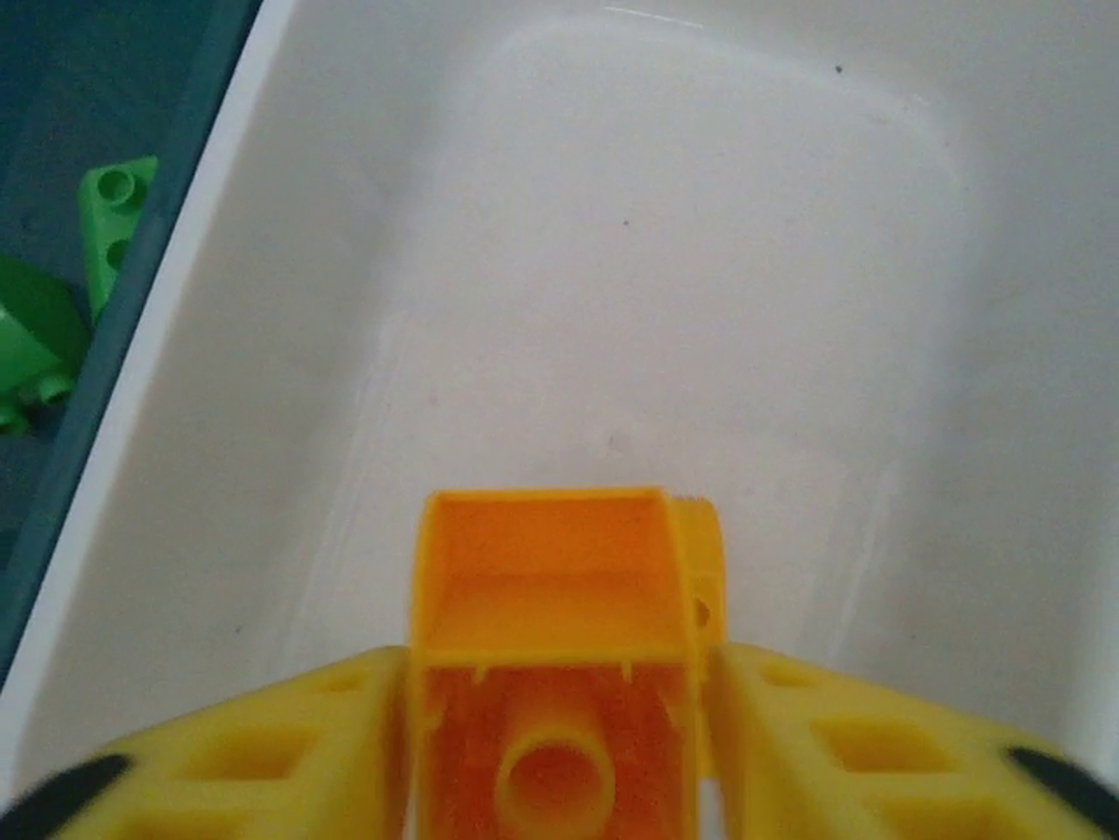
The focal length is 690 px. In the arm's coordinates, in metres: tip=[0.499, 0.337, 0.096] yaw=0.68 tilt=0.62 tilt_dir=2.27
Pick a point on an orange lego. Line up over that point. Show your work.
Orange lego: at (558, 665)
Going straight down, the gripper lands at: (562, 681)
Gap right in the picture ≈ 0.000 m
Gap up in the picture ≈ 0.004 m
Picture right, in the arm's axes = (cos(yaw), sin(yaw)) = (cos(0.68), sin(0.68)) = (0.778, 0.629)
Picture up, in the arm's axes = (-sin(yaw), cos(yaw)) = (-0.629, 0.778)
Move = gap right × picture right + gap up × picture up = 0.000 × (0.778, 0.629) + 0.004 × (-0.629, 0.778) = (-0.003, 0.003) m
Target = tip + move = (0.499, 0.337) + (-0.003, 0.003) = (0.496, 0.340) m
Length of the move = √((-0.003)² + 0.003²) = 0.004 m
Lined up before moving (within 0.02 m)? 0.004 < 0.02, so yes
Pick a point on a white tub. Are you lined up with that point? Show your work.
White tub: at (700, 263)
Going straight down, the gripper lands at: (562, 681)
Gap right in the picture ≈ 0.035 m
Gap up in the picture ≈ 0.088 m
Picture right, in the arm's axes = (cos(yaw), sin(yaw)) = (cos(0.68), sin(0.68)) = (0.778, 0.629)
Picture up, in the arm's axes = (-sin(yaw), cos(yaw)) = (-0.629, 0.778)
Move = gap right × picture right + gap up × picture up = 0.035 × (0.778, 0.629) + 0.088 × (-0.629, 0.778) = (-0.028, 0.090) m
Target = tip + move = (0.499, 0.337) + (-0.028, 0.090) = (0.471, 0.427) m
Length of the move = √((-0.028)² + 0.090²) = 0.094 m
Lined up (within 0.02 m)? 0.094 ≥ 0.02, so no
